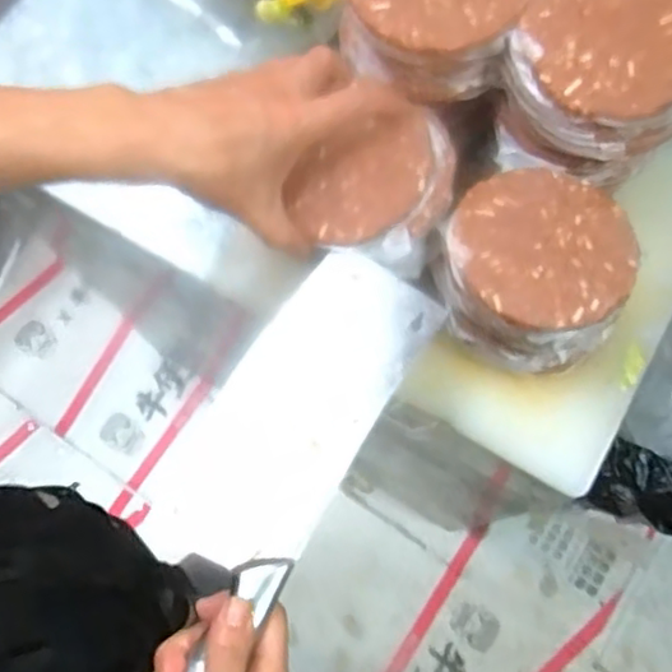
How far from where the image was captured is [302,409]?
1.466ft

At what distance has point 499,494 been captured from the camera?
2.171 ft

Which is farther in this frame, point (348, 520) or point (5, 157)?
point (348, 520)

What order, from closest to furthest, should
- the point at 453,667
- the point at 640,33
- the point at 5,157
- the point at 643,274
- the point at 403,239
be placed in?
the point at 5,157 < the point at 640,33 < the point at 403,239 < the point at 643,274 < the point at 453,667

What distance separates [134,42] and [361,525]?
2.834ft

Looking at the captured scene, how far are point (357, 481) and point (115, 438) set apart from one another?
17.03 inches

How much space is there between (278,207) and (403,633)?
97.8cm

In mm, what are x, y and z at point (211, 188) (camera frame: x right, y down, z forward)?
(-69, -82, 422)

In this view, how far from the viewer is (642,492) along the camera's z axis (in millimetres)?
746

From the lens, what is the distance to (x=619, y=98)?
40.6cm

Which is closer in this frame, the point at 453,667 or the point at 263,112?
the point at 263,112

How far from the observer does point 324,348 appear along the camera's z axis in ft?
1.495

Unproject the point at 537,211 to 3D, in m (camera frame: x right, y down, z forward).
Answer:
(0.120, -0.074, 0.455)

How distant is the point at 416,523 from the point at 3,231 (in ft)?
2.970

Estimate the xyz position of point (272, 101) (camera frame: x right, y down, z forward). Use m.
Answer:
(-0.036, -0.133, 0.429)

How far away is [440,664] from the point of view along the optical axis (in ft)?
4.013

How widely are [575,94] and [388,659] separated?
1.044 meters

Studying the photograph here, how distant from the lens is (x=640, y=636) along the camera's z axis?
1205mm

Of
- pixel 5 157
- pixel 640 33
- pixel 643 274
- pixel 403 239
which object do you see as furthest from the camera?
pixel 643 274

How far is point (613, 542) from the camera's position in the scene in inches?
48.72

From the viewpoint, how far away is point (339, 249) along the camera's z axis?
465mm

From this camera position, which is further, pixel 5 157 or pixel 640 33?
pixel 640 33

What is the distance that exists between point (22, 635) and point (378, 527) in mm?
930
